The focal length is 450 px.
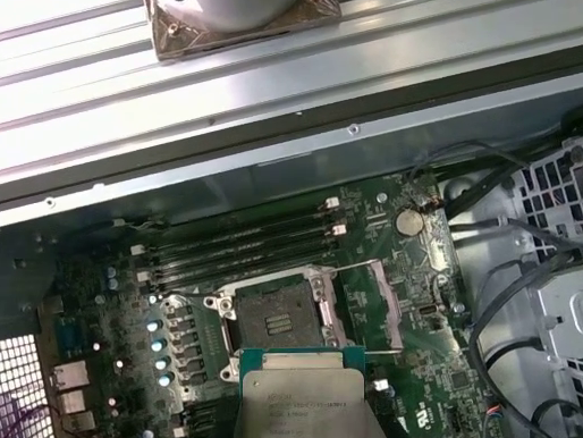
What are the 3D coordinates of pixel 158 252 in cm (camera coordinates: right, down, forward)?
(-10.1, 2.5, 33.6)

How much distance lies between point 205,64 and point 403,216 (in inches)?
8.19

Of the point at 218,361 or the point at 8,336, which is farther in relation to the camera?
the point at 218,361

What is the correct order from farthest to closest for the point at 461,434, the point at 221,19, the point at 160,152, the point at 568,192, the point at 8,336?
the point at 221,19 → the point at 461,434 → the point at 568,192 → the point at 8,336 → the point at 160,152

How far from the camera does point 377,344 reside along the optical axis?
13.15 inches

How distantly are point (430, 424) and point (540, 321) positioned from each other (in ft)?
0.391

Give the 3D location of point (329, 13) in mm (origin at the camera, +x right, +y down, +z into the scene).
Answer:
(31, -170, 382)

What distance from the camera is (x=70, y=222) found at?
0.269m

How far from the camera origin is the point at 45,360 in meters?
0.300

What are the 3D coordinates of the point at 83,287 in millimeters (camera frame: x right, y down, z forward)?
(-160, 52, 336)

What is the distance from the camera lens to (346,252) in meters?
0.343

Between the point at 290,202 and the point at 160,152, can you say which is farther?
the point at 290,202

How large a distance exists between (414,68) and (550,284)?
0.667 ft

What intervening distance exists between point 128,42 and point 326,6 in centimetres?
17.1

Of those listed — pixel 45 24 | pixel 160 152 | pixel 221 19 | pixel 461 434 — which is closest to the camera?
pixel 160 152

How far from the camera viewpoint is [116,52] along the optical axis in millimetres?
390

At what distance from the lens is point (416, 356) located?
33.3 cm

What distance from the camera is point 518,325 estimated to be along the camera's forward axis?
350 millimetres

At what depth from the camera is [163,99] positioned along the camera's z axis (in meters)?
0.382

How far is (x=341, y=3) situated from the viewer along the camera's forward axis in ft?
1.290

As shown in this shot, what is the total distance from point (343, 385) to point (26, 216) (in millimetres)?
153

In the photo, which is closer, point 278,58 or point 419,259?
point 419,259

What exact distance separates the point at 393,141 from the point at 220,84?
185 millimetres
